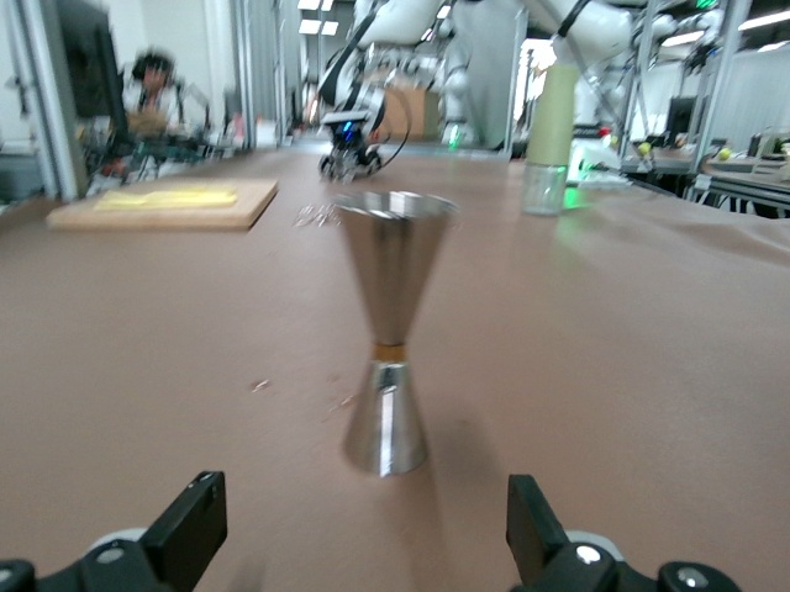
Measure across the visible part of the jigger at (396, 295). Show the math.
Physical size ≈ 12.2 cm
Endpoints: (396, 193), (396, 472)
Size in pixels = 472 − 193 = 279 px
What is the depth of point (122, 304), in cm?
37.3
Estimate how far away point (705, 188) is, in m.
1.82
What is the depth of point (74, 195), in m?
0.72
